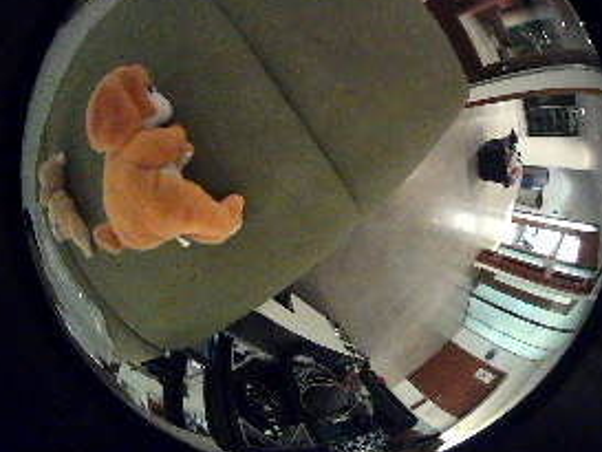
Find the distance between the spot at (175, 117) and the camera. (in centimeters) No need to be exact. ~14 centimeters
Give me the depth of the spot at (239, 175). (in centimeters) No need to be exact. ~18 centimeters
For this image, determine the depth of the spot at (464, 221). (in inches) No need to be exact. ~44 inches
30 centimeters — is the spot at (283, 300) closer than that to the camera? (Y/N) N
